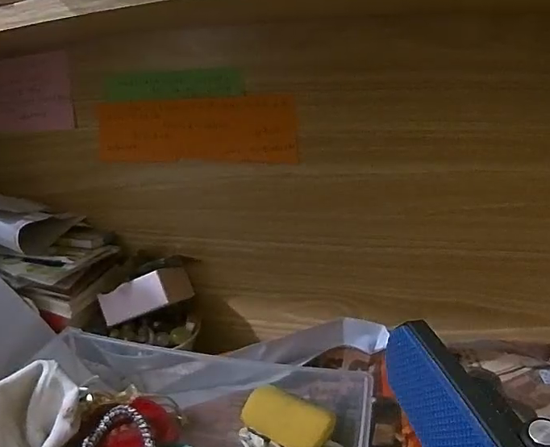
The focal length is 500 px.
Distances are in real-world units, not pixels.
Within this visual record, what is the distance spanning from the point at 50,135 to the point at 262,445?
1.301 ft

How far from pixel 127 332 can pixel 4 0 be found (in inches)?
12.94

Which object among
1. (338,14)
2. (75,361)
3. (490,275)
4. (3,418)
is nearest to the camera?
(3,418)

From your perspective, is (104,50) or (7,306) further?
(104,50)

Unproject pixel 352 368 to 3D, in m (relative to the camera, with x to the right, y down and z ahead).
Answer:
(0.084, 0.151, 0.503)

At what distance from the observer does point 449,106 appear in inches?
16.26

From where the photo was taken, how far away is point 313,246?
485 millimetres

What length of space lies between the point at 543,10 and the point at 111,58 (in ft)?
1.362

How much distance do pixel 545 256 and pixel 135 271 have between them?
0.402m

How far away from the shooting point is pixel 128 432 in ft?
1.030

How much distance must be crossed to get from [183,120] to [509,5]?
316 mm

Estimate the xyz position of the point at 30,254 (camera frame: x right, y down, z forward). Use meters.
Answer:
(-0.230, 0.032, 0.430)

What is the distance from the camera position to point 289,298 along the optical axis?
1.664ft

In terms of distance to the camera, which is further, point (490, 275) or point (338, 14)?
point (490, 275)

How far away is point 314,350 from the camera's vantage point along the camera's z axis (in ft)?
1.592

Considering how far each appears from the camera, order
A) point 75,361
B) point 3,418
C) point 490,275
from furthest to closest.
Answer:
1. point 490,275
2. point 75,361
3. point 3,418

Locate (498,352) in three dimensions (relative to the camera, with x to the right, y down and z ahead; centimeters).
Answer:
(23.8, 13.5, 47.2)

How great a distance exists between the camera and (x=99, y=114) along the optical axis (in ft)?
1.599

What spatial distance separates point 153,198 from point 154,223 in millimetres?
29

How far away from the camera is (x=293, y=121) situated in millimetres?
449

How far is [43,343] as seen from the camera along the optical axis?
1.421ft

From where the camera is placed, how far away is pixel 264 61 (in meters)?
0.435
